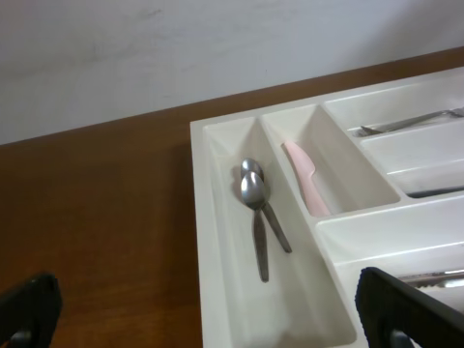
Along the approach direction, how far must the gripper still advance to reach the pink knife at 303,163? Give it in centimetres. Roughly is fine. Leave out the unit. 28
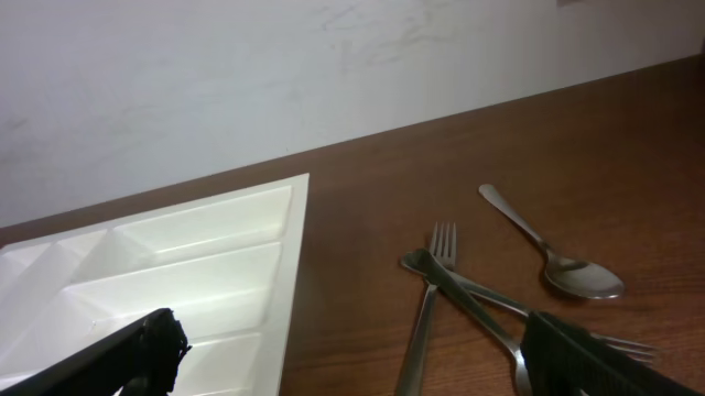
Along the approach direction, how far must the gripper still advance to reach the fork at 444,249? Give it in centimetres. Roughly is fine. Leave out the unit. 22
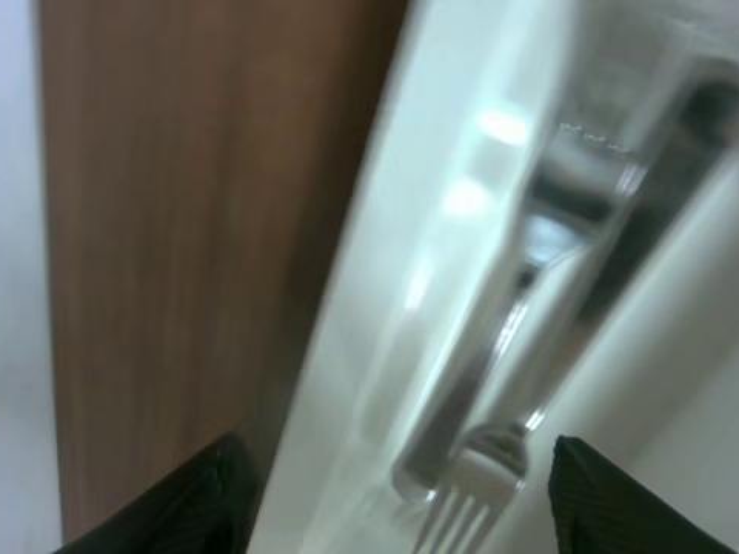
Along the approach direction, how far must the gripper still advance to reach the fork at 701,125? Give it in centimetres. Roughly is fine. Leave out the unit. 6
